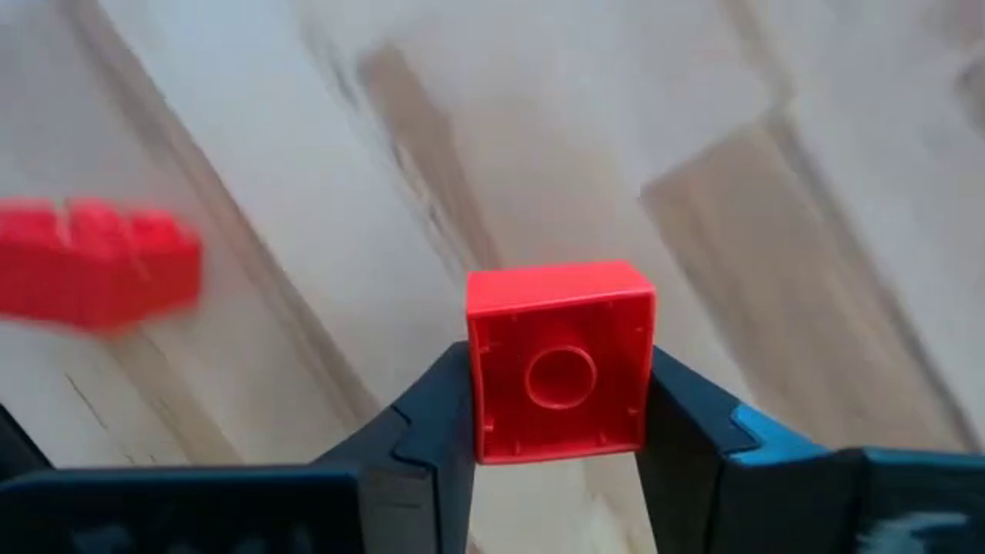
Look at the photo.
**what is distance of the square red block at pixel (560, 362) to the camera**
0.087 metres

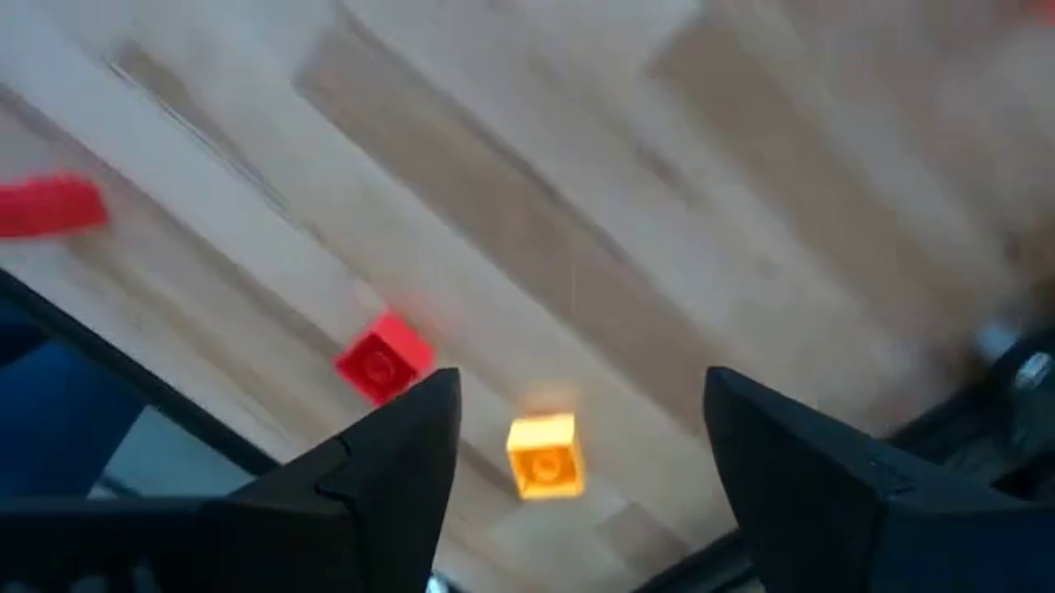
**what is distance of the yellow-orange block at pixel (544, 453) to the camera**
0.256 metres

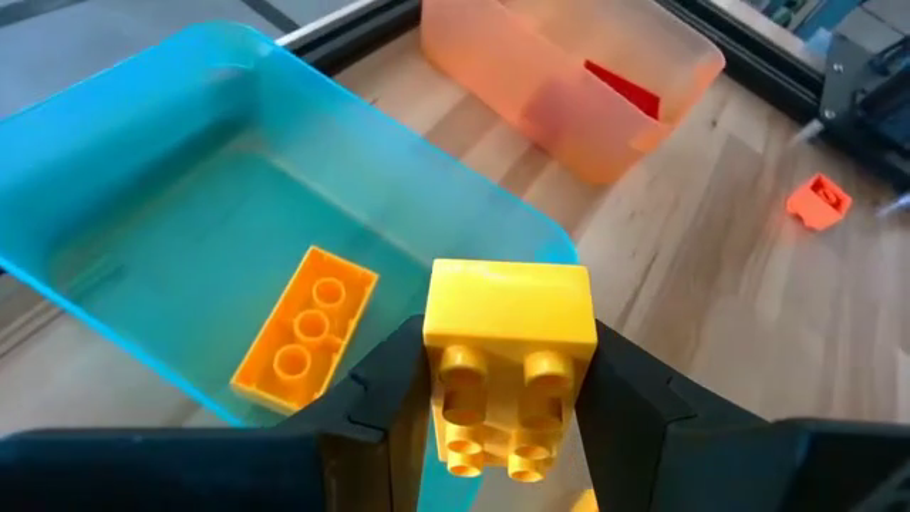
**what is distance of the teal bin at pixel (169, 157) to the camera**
0.210 metres

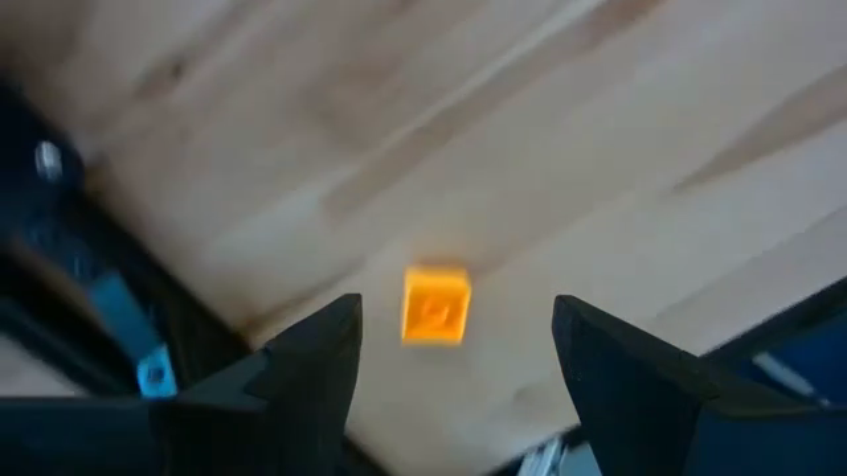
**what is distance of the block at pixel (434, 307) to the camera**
0.221 metres

